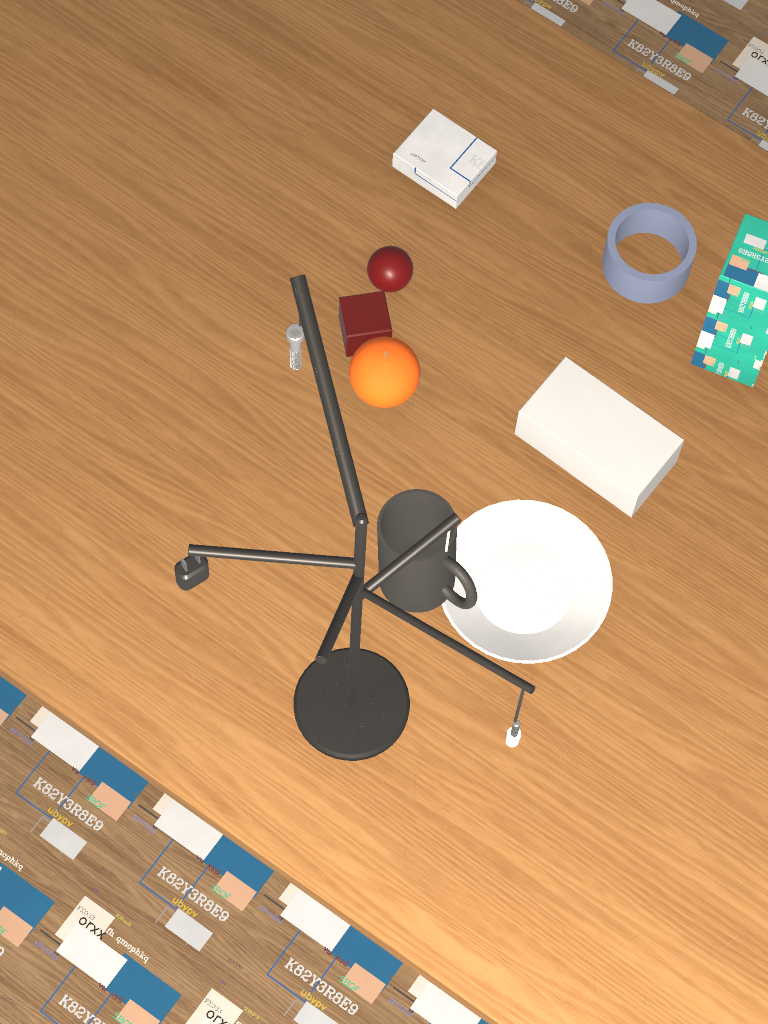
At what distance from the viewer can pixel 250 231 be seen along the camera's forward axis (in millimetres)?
2488

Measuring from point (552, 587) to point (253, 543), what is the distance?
0.30 metres

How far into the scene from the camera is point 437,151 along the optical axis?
250.1cm

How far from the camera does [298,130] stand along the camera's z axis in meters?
2.54

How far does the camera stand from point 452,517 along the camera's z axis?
2002 mm

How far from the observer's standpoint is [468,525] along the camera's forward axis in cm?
234.1

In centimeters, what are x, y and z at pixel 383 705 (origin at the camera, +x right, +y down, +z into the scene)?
(0.0, 18.5, 227.4)

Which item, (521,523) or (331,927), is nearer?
(521,523)

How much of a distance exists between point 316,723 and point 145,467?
1.057ft

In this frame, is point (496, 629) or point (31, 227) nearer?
point (496, 629)

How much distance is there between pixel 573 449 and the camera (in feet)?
7.68

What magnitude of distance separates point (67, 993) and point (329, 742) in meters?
0.91

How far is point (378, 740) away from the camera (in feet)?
7.42

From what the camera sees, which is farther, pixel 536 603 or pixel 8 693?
pixel 8 693

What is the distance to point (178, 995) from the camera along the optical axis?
300.4 centimetres

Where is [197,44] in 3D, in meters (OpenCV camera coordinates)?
(-0.202, -0.506, 2.576)

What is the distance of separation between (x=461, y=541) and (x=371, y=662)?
0.15 metres
